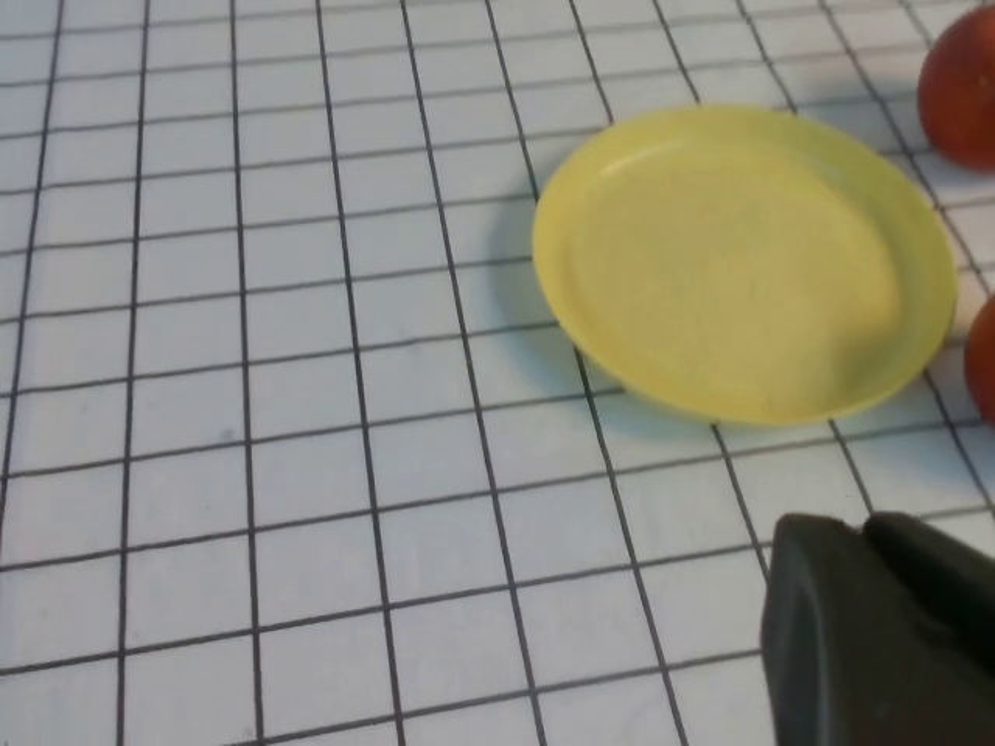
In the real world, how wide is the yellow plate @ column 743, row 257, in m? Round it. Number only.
0.19
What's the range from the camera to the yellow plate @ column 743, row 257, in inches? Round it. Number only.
18
